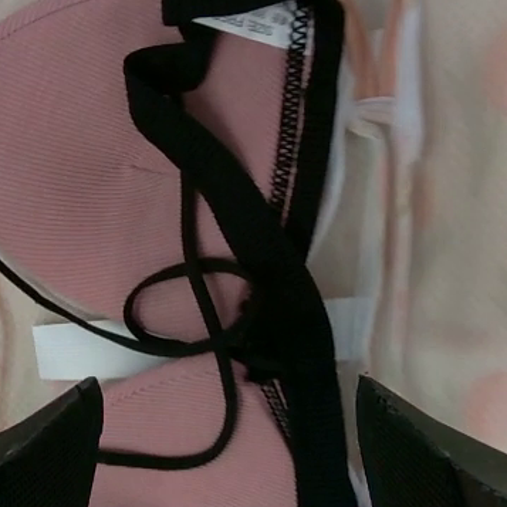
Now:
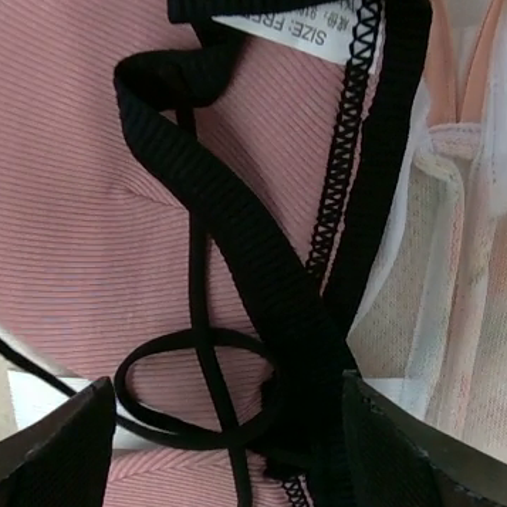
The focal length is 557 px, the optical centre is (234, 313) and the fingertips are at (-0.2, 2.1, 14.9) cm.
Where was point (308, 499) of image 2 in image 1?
[283, 399]
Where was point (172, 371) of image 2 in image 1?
[169, 295]
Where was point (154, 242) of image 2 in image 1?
[154, 199]
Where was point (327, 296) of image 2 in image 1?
[287, 226]
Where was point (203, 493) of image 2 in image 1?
[198, 401]
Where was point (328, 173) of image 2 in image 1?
[281, 129]
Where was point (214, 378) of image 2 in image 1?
[204, 299]
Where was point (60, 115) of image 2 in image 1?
[82, 105]
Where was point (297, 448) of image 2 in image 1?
[271, 354]
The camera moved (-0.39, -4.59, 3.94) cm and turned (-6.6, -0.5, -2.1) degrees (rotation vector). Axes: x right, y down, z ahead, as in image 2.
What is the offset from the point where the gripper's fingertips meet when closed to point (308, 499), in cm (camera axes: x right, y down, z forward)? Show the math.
In image 1: (283, 399)
Lens distortion: small
Corrected for the turn = (283, 399) rotated by (6.6, 0.5, 2.1) degrees = (285, 336)
Parallax in y = 336 - 499 = -163 px
Pixels from centre = 336 - 313 = 23 px
Depth = (focal length × move down - pixels from centre × move ahead) / parallax = (557 × (-4.59) - 23 × 3.94) / (-163) = (-2556.63 - 90.62) / (-163) = -2647.25 / (-163) = 16.2 cm
Right of the camera = (x - centre x) × depth / focal length = (308 - 234) × 16.2 / 557 = 2.2 cm
Down from the camera = (y - centre y) × depth / focal length = (499 - 313) × 16.2 / 557 = 5.4 cm
Offset = (right, down, depth) - fingertips = (2.2, 5.4, 16.2) - (-0.2, 2.1, 14.9) = (2.4, 3.3, 1.3) cm
Is that point where the fingertips would close? no
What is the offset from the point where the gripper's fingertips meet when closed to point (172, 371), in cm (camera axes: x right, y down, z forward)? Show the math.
In image 1: (169, 295)
Lens distortion: small
Corrected for the turn = (169, 295) rotated by (6.6, 0.5, 2.1) degrees = (175, 228)
Parallax in y = 228 - 371 = -143 px
Pixels from centre = 228 - 313 = -85 px
Depth = (focal length × move down - pixels from centre × move ahead) / parallax = (557 × (-4.59) - (-85) × 3.94) / (-143) = (-2556.63 - (-334.9)) / (-143) = -2221.73 / (-143) = 15.5 cm
Right of the camera = (x - centre x) × depth / focal length = (172 - 234) × 15.5 / 557 = -1.7 cm
Down from the camera = (y - centre y) × depth / focal length = (371 - 313) × 15.5 / 557 = 1.6 cm
Offset = (right, down, depth) - fingertips = (-1.7, 1.6, 15.5) - (-0.2, 2.1, 14.9) = (-1.5, -0.5, 0.6) cm
Is that point where the fingertips would close? maybe
